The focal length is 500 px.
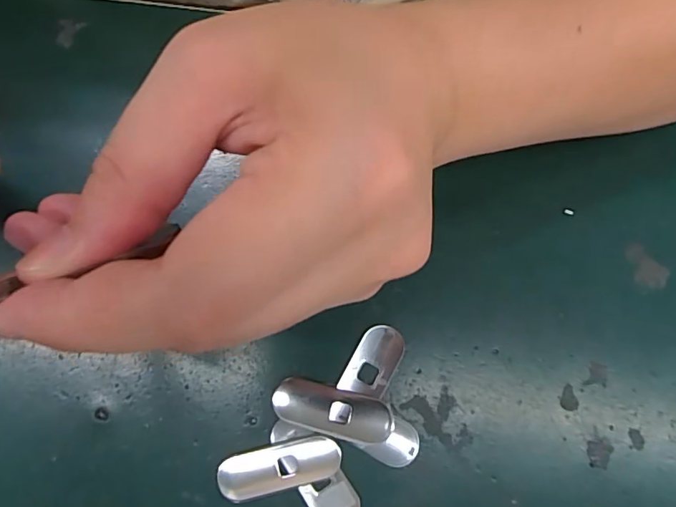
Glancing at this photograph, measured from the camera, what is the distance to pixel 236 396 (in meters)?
0.217

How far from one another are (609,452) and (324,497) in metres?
0.121

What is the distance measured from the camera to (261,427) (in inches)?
8.34

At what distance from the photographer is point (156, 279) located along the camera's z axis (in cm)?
8.3

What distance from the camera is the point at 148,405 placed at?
216 mm

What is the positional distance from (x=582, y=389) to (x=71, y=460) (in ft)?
0.721

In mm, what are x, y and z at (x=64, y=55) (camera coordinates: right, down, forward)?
(-135, -97, 249)

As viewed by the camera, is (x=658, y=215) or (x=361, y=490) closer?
(x=361, y=490)

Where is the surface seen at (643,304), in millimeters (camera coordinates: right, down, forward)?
(134, 23, 218)

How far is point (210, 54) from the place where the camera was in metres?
0.105

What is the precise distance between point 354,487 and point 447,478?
39mm

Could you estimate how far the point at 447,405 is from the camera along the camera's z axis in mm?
213

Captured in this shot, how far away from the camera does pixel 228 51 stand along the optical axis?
10.5 cm

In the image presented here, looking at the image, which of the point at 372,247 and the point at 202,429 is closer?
the point at 372,247

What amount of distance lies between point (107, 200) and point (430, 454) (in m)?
0.167

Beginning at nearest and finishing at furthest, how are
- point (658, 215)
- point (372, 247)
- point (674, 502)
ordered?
1. point (372, 247)
2. point (674, 502)
3. point (658, 215)

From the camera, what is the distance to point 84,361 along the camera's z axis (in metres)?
0.220

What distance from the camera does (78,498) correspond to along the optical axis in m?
0.208

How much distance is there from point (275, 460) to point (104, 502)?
74 millimetres

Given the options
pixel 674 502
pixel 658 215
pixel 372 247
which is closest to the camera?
pixel 372 247

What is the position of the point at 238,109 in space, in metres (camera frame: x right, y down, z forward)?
(-0.021, -0.031, 0.107)

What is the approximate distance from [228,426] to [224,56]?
0.526 feet
